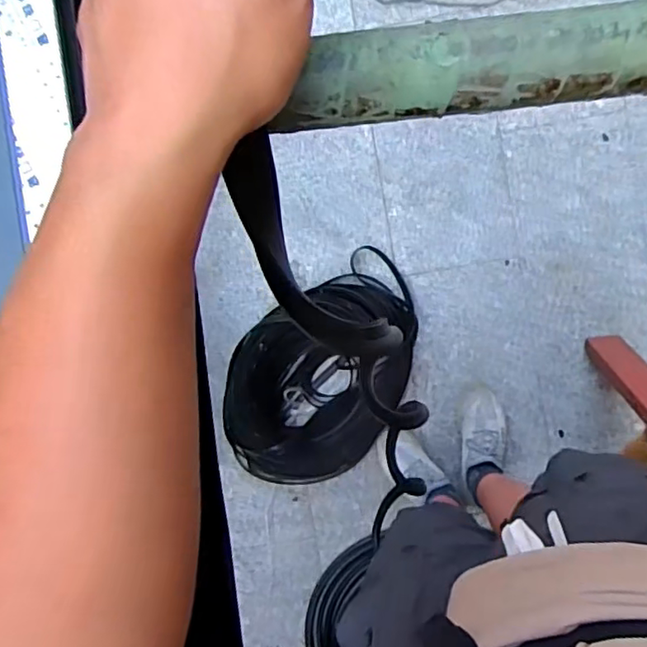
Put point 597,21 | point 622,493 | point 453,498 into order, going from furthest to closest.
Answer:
point 453,498 > point 622,493 > point 597,21

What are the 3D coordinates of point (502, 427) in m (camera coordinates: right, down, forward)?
(0.416, 0.243, 1.353)

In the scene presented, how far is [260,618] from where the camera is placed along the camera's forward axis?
4.570 feet

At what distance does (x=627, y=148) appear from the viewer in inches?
54.34

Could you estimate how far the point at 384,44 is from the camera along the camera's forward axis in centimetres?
33.7

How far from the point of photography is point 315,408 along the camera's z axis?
140.1 cm

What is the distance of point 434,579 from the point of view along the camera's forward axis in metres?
0.676

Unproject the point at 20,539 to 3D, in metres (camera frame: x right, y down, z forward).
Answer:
(-0.096, 0.068, 0.187)

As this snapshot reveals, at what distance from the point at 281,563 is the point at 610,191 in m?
1.173

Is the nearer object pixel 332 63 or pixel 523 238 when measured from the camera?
pixel 332 63

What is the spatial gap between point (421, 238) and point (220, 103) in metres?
1.217

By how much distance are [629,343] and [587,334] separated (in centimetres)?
9.3

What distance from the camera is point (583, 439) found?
136.2 centimetres

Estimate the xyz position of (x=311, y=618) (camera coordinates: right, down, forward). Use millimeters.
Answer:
(-29, 707, 1383)

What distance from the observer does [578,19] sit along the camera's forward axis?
332 mm

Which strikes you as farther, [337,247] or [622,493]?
[337,247]

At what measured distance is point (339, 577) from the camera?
138.7cm

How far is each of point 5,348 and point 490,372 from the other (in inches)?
50.26

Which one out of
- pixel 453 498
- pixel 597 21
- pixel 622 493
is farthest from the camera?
pixel 453 498

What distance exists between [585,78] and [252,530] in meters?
1.278

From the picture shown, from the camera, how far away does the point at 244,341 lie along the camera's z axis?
1.351m

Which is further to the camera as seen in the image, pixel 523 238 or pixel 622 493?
pixel 523 238

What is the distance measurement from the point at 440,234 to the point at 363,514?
0.690 meters
